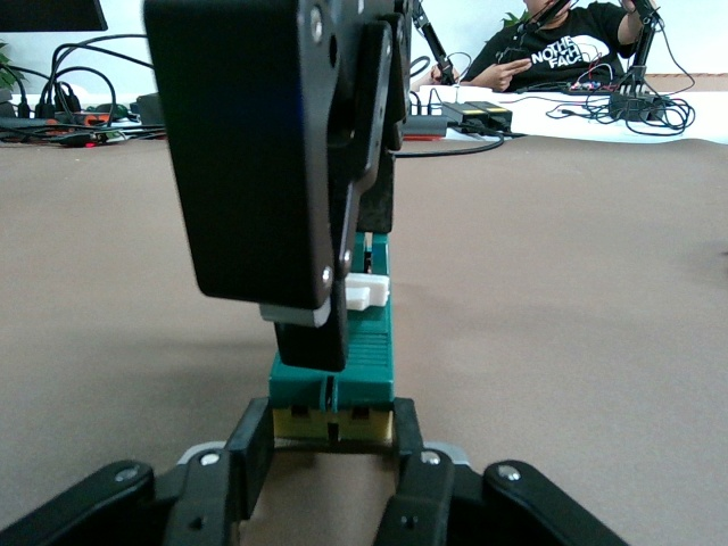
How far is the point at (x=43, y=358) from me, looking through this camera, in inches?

8.1 in

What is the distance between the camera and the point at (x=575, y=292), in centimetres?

25.2 cm

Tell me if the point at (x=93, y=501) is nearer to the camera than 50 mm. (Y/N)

N

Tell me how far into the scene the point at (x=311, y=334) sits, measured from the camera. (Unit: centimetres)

12.7 cm

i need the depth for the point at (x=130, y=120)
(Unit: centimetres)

76.0 cm

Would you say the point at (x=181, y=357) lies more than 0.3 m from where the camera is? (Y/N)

N

